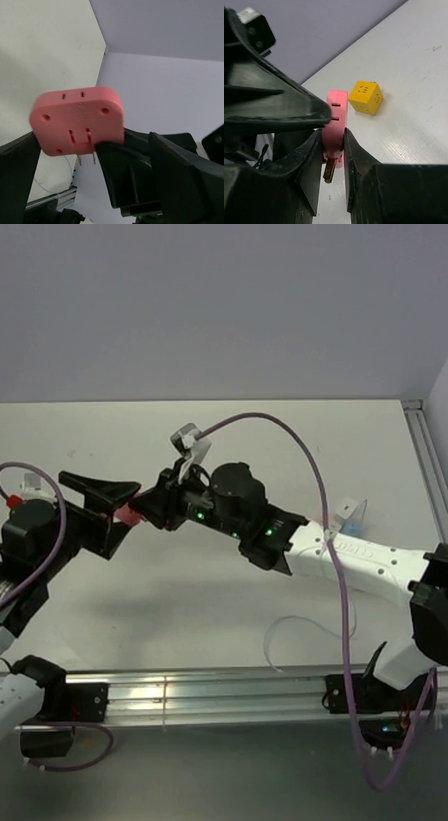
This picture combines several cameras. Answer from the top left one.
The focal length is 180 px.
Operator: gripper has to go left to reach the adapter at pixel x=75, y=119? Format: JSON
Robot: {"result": true}
